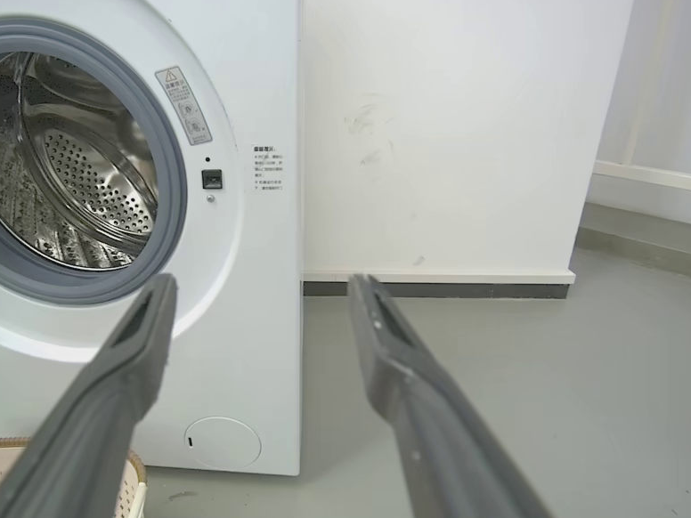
Operator: Of the surface at (475, 343) and the surface at (104, 156), which lies nearer to the camera?
1) the surface at (475, 343)
2) the surface at (104, 156)
Robot: 2
Operator: Of the surface at (337, 250) and the surface at (672, 69), which lies nearer to the camera?
1) the surface at (337, 250)
2) the surface at (672, 69)
Robot: 1
Operator: Of the surface at (685, 378) and the surface at (189, 401), which lies nearer to the camera?
1) the surface at (189, 401)
2) the surface at (685, 378)
Robot: 1
Operator: Please determine how far apart the surface at (475, 343) and the surface at (189, 401) are.
1) 68.3cm
2) 99.8cm
Robot: 1
Operator: Could you estimate how far the surface at (495, 131) is from the camera?
1) 228.5cm
2) 104.4cm
3) 154.5cm
Robot: 2
Operator: Please determine how far apart the surface at (495, 131) and the surface at (685, 378) are.
1) 26.6cm
2) 61.5cm
3) 40.4cm
4) 17.5cm
Robot: 2
Operator: Kindly provide the distance between the surface at (672, 69) and the surface at (104, 156).
1) 92.8cm
2) 155.5cm
Robot: 2
